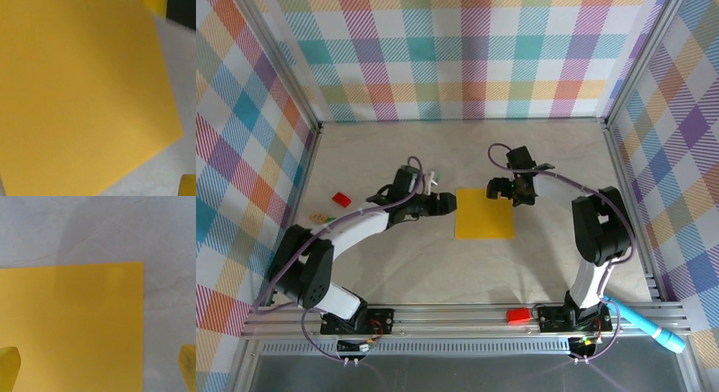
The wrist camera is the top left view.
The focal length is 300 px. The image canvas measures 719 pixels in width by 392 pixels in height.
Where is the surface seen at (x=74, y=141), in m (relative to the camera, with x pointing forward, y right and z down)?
(0.225, -0.018, 0.032)

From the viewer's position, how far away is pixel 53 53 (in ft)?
0.711

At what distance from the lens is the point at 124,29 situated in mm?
269

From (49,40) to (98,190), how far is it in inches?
4.75

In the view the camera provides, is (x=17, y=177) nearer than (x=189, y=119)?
Yes

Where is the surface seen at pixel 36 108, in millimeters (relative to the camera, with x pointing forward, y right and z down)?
(204, -43, 7)

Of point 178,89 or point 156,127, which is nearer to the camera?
point 156,127

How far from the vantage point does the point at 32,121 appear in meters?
0.202

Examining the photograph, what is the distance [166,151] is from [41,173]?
13.8cm

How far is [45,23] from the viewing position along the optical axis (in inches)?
8.39

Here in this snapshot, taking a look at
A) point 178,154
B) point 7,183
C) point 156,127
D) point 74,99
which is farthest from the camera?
point 178,154

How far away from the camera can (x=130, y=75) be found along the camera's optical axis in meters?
0.270

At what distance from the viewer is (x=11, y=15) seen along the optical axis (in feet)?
0.643

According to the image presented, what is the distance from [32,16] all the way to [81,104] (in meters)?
0.075

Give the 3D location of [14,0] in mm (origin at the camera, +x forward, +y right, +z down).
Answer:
(197, -58, -67)

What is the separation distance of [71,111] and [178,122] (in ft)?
0.445

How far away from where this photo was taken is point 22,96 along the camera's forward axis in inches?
7.80

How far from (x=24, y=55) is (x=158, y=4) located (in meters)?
0.094

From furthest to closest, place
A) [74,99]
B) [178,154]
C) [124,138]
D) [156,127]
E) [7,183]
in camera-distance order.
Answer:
[178,154] → [156,127] → [124,138] → [74,99] → [7,183]

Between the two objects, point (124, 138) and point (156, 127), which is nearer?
point (124, 138)

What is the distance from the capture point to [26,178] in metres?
0.197

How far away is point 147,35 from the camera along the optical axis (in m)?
0.290
